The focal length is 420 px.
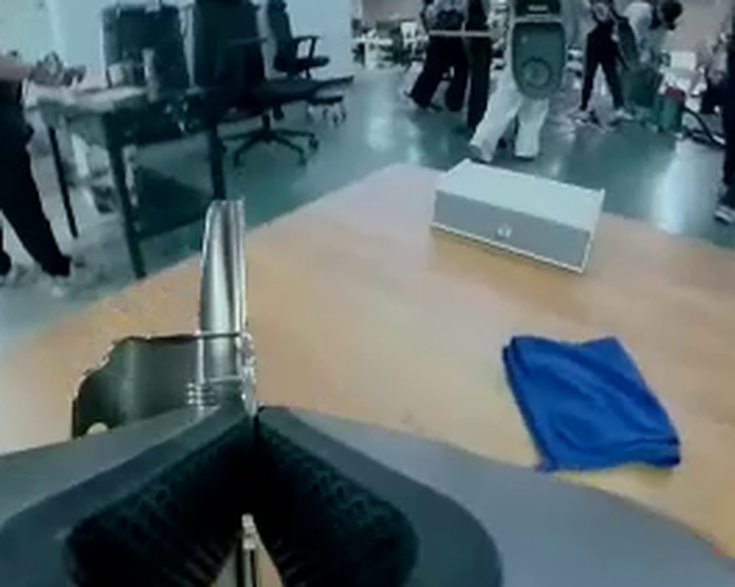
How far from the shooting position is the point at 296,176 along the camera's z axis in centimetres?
232.4

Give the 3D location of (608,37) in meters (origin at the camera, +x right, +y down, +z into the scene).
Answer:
(2.208, -2.079, 3.134)

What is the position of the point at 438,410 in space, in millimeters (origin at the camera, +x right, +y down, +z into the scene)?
(68, 110, 405)

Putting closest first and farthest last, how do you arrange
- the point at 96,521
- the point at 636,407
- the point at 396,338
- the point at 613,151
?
the point at 96,521 → the point at 636,407 → the point at 396,338 → the point at 613,151

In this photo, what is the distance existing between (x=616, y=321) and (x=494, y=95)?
216.2 centimetres

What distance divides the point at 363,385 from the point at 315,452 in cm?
34.0

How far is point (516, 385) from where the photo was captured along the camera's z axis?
0.424 metres

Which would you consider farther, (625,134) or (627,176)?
(625,134)

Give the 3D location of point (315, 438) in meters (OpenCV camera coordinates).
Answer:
(-0.011, 0.033, 0.094)

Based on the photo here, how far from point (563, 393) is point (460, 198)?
0.353 meters

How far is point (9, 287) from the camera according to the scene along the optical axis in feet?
4.828

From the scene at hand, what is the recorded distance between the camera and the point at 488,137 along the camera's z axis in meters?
2.371

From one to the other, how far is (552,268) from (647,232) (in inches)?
10.81

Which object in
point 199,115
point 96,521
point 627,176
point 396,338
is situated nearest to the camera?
point 96,521

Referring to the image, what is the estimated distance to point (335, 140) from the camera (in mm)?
2895

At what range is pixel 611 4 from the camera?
2960mm

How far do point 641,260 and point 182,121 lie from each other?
1.563m

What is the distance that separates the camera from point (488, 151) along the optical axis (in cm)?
242.0

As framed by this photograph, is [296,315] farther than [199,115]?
No

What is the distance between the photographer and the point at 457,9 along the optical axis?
2849 mm

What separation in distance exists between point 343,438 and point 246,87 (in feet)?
8.611

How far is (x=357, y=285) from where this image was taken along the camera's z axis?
0.566 m

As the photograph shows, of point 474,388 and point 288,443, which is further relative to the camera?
point 474,388
